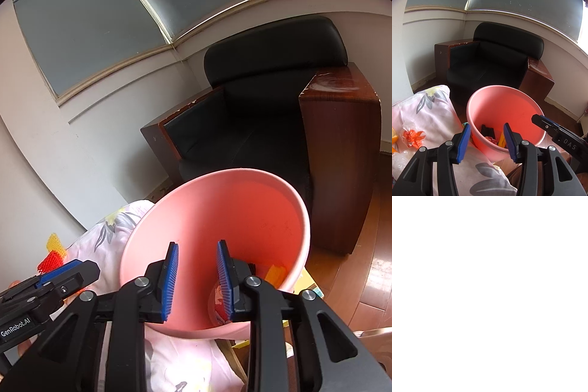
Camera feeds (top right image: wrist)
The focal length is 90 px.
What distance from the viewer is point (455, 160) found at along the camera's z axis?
0.059m

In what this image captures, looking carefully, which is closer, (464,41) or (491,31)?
(464,41)

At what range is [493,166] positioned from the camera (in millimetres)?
154

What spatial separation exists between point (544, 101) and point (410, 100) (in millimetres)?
1466

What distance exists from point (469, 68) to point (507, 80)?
319 millimetres

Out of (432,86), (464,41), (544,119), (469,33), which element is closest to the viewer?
(544,119)

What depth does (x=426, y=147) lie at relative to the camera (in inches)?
5.77

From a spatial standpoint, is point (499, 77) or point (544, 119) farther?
point (499, 77)

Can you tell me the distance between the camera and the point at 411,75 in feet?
2.495

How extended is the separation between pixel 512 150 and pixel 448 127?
0.531 feet

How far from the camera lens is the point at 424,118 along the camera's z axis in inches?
7.59

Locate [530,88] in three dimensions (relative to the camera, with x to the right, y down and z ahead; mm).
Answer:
(232, -58, 499)

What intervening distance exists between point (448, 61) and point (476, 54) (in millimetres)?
428

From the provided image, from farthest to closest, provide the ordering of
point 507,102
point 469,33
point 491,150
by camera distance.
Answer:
point 469,33, point 507,102, point 491,150

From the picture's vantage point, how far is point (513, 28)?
0.794m

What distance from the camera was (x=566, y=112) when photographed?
114.4cm

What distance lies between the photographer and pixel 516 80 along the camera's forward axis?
73.6 centimetres

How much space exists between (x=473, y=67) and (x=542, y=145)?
3.131 feet

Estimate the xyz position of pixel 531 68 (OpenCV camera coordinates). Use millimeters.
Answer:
(231, -164, 459)

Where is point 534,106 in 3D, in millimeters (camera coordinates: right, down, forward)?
(145, 27, 281)

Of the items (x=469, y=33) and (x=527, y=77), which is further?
(x=469, y=33)

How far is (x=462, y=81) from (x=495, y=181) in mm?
599

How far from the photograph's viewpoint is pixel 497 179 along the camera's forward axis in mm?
126
